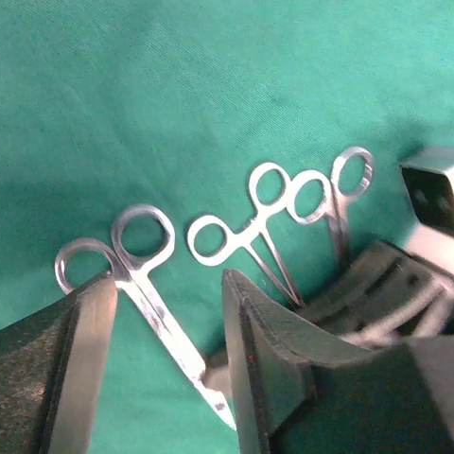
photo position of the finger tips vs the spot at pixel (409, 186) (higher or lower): lower
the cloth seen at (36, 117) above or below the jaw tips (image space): above
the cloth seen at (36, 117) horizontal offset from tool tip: left 4 cm
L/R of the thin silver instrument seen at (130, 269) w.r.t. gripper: left
